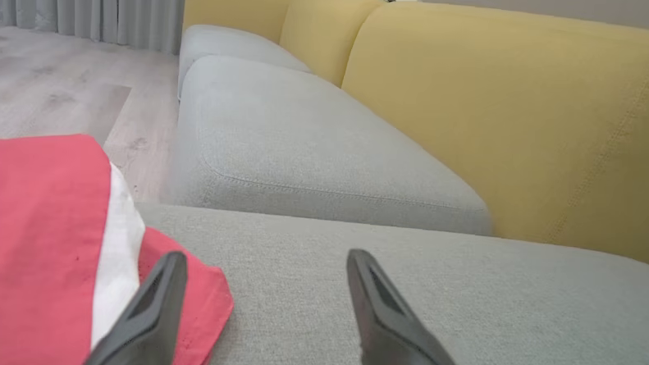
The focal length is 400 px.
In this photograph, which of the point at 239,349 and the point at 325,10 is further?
the point at 325,10

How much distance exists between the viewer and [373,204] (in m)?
0.668

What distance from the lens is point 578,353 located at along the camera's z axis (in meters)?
0.326

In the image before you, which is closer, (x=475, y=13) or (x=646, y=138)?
(x=646, y=138)

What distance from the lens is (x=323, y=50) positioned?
6.083 ft

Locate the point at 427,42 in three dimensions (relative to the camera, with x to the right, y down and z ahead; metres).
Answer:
(0.271, -0.375, 1.183)

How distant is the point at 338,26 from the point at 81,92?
1.217m

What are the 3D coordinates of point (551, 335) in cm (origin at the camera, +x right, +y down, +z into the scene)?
(18.4, 12.5, 33.8)

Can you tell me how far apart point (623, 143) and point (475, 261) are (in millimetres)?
420

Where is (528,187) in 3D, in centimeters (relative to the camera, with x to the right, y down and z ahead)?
(37.0, 1.2, 79.2)

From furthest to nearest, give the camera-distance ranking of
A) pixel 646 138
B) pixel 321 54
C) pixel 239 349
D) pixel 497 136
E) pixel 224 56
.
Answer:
pixel 321 54 > pixel 224 56 > pixel 497 136 > pixel 646 138 > pixel 239 349

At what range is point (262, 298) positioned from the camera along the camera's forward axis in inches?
11.02

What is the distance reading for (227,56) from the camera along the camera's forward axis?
1.559 metres

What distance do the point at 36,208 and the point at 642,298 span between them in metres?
0.587

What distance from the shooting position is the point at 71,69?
2144mm

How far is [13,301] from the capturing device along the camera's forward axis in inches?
5.34

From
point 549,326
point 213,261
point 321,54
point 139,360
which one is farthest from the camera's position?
point 321,54

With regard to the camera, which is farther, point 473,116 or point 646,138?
point 473,116

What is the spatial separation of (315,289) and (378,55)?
1.239 metres

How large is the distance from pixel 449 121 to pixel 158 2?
2.916 metres

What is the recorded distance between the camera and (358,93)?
59.40 inches

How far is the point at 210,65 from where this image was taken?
1277 millimetres

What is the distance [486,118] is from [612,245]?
0.336m
